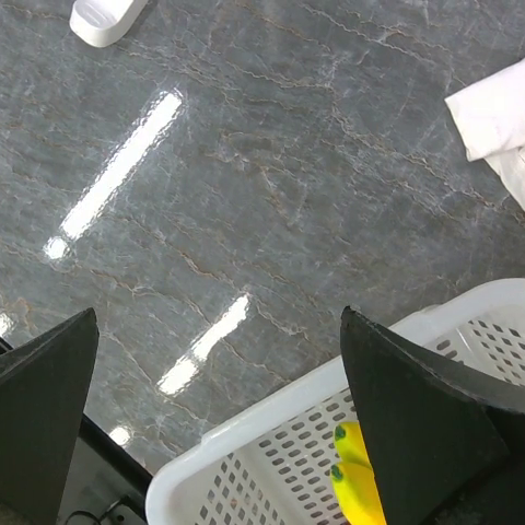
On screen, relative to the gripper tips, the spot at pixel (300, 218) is higher.
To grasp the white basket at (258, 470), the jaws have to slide right.
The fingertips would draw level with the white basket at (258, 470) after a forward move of 0.6 in.
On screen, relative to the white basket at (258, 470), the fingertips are higher.
